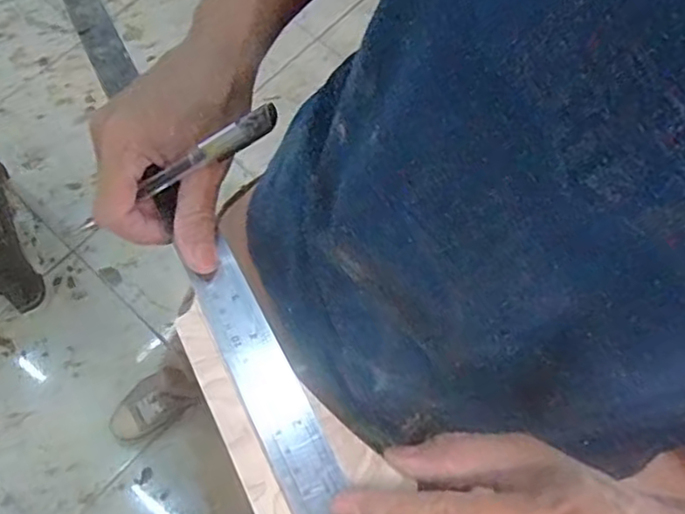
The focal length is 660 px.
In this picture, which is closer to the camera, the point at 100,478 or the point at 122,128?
the point at 122,128

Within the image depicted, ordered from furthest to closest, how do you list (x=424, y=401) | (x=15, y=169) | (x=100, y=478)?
1. (x=15, y=169)
2. (x=100, y=478)
3. (x=424, y=401)

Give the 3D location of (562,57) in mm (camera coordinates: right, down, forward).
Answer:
(89, -84, 293)

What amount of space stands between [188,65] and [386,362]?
0.223 m

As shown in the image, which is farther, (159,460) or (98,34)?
(159,460)

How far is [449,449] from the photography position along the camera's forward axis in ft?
1.049

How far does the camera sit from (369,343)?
0.441 m

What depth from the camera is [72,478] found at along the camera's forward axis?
3.777 feet

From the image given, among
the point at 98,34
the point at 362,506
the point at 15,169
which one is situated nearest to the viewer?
the point at 362,506

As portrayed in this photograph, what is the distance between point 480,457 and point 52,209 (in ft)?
4.014

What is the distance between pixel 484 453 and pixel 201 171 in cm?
19.7

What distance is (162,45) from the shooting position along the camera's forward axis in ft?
4.876

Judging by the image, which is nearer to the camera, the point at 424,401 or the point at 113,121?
the point at 113,121

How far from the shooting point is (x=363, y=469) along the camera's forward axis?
1.041 feet

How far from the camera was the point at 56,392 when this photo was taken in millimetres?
1198

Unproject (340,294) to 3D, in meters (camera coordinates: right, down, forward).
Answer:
(-0.004, 0.024, 0.438)

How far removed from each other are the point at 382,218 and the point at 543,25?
0.124 meters

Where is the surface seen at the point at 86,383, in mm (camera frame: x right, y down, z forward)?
(-496, 246, 1218)

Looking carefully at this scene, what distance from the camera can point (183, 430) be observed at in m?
1.221

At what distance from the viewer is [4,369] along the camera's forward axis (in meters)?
1.182

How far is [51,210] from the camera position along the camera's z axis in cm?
132.0

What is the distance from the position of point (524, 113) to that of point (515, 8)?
44 millimetres

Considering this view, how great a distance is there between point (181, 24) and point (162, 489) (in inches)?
40.66
